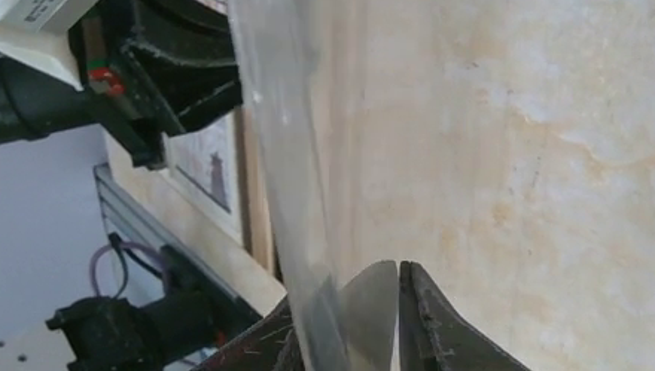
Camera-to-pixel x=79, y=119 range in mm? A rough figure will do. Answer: About 301 mm.
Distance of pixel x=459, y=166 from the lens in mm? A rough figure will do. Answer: About 318 mm.
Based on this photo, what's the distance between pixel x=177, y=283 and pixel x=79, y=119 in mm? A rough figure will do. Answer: About 416 mm.
